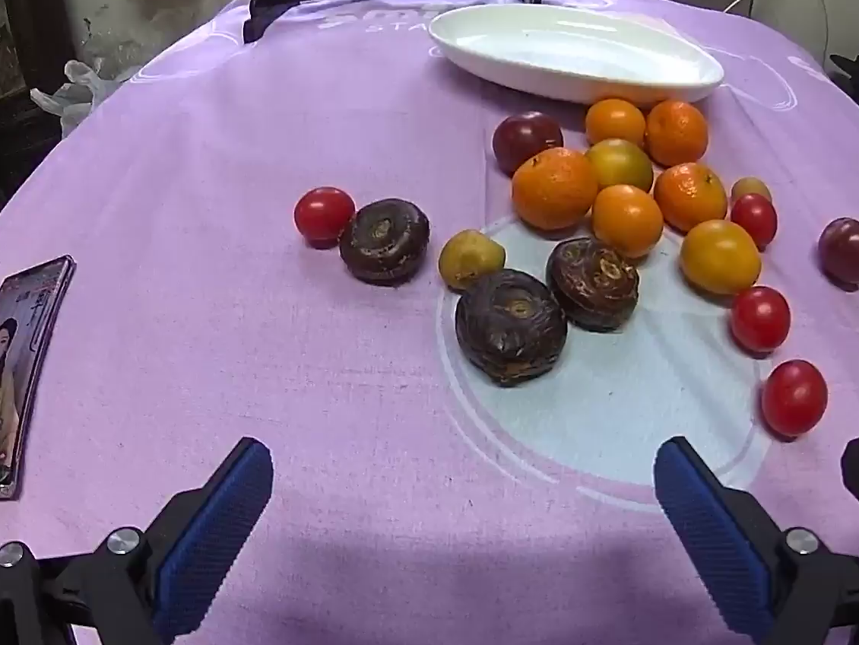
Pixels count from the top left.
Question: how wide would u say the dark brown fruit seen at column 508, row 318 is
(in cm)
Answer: About 4.4 cm

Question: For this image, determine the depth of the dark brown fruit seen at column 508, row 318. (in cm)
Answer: About 17.3 cm

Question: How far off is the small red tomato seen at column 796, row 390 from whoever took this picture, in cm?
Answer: About 14.9 cm

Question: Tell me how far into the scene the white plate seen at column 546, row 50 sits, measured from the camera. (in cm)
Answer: About 39.1 cm

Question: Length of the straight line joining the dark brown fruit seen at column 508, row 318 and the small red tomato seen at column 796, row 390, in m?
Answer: About 0.121 m

